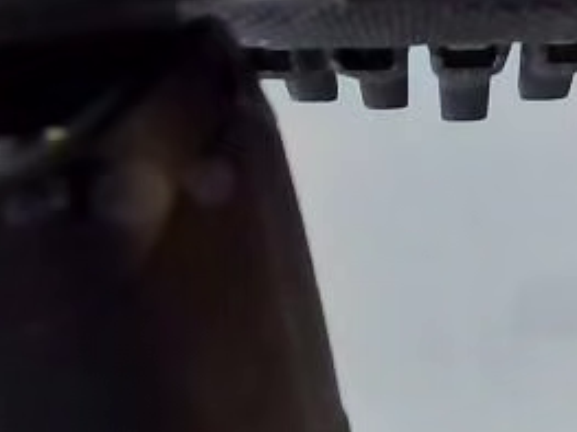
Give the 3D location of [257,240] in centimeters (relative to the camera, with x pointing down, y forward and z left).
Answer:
(0.2, 6.9, 0.3)

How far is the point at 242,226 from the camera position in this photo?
0.068m

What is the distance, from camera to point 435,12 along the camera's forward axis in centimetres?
7.7

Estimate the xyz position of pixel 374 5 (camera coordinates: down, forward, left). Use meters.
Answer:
(-0.026, 0.078, -0.010)

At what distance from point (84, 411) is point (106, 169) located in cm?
2.1

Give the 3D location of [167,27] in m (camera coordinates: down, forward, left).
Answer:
(-0.019, 0.067, 0.012)

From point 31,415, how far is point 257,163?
30 millimetres

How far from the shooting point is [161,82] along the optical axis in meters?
0.063

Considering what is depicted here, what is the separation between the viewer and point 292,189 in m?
0.076

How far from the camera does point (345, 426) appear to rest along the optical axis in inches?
3.27

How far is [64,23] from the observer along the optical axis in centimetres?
6.4

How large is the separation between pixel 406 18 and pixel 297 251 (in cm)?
3.2

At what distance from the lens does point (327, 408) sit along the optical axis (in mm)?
79

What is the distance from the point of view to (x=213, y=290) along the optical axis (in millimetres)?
65

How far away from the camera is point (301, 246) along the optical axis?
0.075m
